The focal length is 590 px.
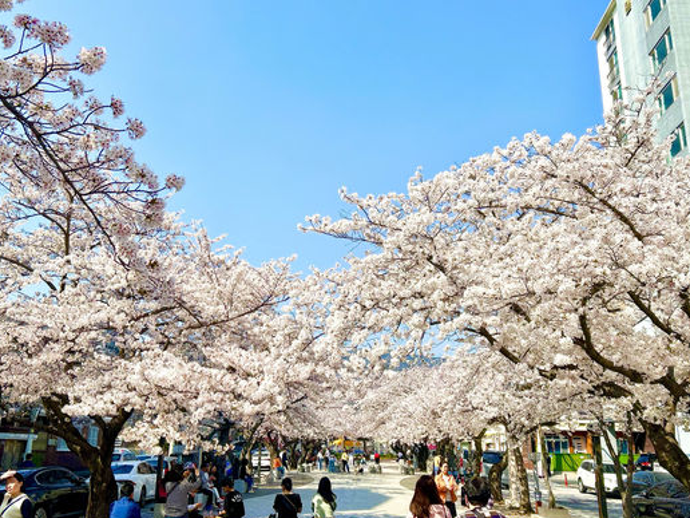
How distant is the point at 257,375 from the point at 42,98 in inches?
327

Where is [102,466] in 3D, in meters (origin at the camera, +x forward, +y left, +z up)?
(12.65, 5.34, -4.56)

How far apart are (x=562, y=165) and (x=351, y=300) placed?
4429 mm

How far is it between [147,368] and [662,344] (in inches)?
350

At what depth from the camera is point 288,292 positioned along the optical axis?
1457 centimetres

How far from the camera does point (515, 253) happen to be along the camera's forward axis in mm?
9745

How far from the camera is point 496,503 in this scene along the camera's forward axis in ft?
74.4

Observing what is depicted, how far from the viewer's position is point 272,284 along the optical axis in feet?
52.6

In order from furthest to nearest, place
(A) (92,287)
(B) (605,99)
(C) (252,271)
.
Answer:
(B) (605,99)
(C) (252,271)
(A) (92,287)

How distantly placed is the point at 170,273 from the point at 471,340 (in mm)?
6123

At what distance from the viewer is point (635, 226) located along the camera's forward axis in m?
9.01

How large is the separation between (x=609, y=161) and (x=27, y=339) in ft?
35.5

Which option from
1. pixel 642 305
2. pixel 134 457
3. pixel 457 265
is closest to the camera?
pixel 642 305

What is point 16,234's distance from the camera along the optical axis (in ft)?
49.2

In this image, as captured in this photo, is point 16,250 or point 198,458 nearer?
point 16,250

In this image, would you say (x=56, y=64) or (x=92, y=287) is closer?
(x=56, y=64)

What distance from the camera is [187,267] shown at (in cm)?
1565

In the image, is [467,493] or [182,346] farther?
[182,346]

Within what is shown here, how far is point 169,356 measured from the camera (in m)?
12.0

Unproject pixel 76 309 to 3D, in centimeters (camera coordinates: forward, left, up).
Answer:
(1153, 536, -102)

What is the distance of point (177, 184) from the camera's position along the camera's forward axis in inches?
254

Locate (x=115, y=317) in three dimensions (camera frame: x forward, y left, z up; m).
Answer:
(11.51, 4.57, -1.17)

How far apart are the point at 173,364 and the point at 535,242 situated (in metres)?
7.28
